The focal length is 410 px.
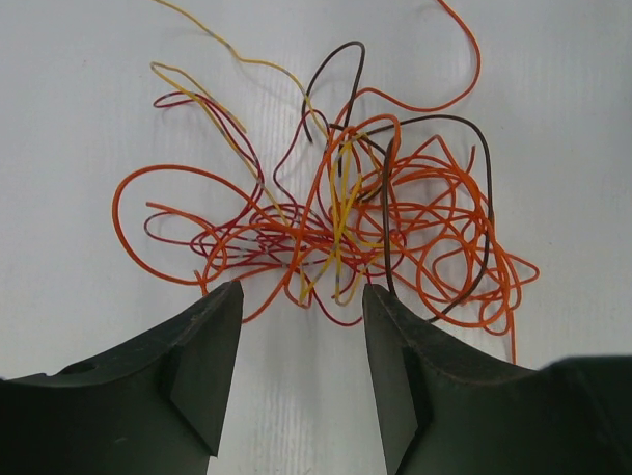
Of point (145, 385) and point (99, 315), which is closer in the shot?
point (145, 385)

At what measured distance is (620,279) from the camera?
21.8cm

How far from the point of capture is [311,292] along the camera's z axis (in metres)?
0.219

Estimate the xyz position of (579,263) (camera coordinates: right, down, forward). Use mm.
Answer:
(144, 14, 219)

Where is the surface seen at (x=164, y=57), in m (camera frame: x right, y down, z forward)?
(-0.086, -0.101, 0.230)

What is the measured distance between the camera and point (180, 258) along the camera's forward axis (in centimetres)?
22.2

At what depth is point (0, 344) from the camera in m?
0.219

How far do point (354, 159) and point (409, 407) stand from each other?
16.6 centimetres

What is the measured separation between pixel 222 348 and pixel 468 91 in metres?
0.193

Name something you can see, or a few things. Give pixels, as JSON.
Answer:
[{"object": "cables", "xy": [335, 231]}]

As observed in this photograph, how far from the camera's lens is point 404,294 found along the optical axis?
21.8 centimetres

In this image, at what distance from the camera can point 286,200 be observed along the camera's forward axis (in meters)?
0.224

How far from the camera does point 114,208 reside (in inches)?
8.73

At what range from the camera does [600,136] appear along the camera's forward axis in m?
0.224

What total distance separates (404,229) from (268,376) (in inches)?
4.25

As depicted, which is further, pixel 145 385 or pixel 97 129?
pixel 97 129

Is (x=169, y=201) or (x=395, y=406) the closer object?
(x=395, y=406)

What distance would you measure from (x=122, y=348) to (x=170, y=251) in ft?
0.462
